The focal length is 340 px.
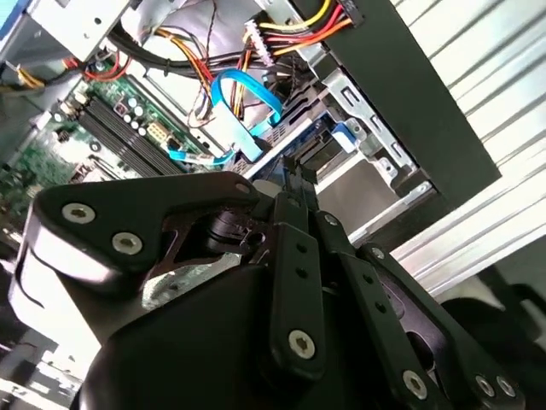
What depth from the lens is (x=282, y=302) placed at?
0.235ft

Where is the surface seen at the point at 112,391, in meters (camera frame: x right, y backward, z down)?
(-0.024, -0.050, 0.028)

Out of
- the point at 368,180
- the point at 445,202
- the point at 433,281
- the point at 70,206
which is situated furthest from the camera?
the point at 433,281

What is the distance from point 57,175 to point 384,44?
36.1 cm

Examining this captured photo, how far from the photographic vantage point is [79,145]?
0.357 m

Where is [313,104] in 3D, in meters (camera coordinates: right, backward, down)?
(0.030, -0.243, -0.071)

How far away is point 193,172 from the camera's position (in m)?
0.371

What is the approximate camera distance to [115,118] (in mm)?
335

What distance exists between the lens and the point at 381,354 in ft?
0.234

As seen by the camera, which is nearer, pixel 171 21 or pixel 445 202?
pixel 445 202

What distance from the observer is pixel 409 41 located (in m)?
0.172

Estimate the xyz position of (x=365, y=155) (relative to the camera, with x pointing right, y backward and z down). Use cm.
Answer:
(6.1, -22.0, -3.1)

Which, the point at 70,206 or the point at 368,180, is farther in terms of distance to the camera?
the point at 368,180

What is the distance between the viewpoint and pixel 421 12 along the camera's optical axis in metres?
0.316

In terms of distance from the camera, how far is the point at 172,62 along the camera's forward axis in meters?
0.280

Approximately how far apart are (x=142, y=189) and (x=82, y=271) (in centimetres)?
2.8

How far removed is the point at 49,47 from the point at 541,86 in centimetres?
44.9

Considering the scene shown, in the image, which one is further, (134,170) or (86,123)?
(134,170)

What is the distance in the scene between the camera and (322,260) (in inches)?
4.45

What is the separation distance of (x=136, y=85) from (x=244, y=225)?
280 millimetres

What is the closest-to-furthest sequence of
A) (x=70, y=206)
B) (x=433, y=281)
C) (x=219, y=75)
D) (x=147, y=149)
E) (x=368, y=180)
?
(x=70, y=206) < (x=219, y=75) < (x=368, y=180) < (x=147, y=149) < (x=433, y=281)

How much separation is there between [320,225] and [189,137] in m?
0.265
